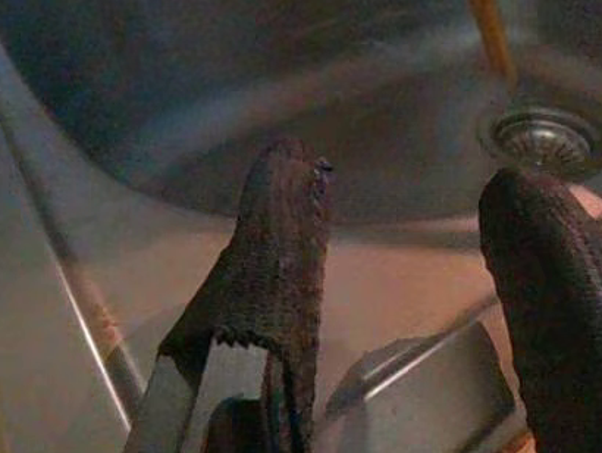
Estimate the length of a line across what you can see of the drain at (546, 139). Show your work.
Physical size: about 9.5 cm
Endpoints: (482, 121), (594, 153)
Size in pixels = sqrt((594 - 482)^2 + (153 - 121)^2) = 116 px
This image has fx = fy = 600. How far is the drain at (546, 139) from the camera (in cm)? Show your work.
Depth = focal length * physical size / size in pixels = 600 * 9.5 / 116 = 49.1 cm
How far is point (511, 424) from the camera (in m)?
0.096
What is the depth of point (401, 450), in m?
0.091
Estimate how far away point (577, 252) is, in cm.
7.4
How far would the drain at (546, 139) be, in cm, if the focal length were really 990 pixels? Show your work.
Depth = focal length * physical size / size in pixels = 990 * 9.5 / 116 = 81.1 cm
